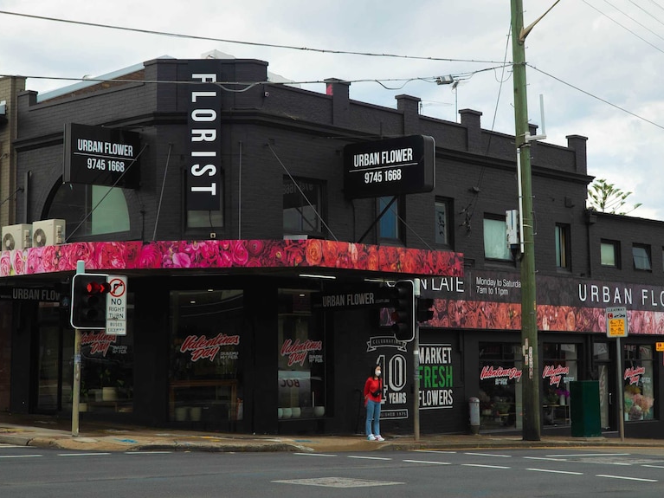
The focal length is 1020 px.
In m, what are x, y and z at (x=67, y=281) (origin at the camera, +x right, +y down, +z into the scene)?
(-5.83, 0.73, 22.47)

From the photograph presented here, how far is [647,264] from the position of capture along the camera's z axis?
117ft

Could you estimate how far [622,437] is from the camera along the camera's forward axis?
2703 cm

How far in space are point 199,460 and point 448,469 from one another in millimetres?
4196

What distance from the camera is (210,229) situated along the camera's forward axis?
2361cm

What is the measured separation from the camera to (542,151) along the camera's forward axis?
3178 cm

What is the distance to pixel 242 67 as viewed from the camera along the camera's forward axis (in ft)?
78.8

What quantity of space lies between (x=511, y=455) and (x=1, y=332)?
14.7 metres

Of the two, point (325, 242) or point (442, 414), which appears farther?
point (442, 414)

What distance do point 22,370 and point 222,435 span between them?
6988 mm

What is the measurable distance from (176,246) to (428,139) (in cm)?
629

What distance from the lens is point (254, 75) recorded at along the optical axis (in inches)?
946

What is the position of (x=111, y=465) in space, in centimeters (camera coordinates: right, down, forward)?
(-336, 330, 1550)

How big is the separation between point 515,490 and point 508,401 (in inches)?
673

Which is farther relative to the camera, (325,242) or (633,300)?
(633,300)

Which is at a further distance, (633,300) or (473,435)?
(633,300)

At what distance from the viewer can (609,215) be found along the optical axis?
111ft

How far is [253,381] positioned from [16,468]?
942 cm

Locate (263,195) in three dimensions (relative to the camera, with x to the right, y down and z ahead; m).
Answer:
(-1.60, -1.25, 23.77)

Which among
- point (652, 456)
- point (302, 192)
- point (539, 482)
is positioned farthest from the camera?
point (302, 192)

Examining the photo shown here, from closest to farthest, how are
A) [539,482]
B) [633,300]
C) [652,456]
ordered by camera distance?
[539,482] → [652,456] → [633,300]

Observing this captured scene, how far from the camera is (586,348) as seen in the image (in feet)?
106

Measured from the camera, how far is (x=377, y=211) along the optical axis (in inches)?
1038
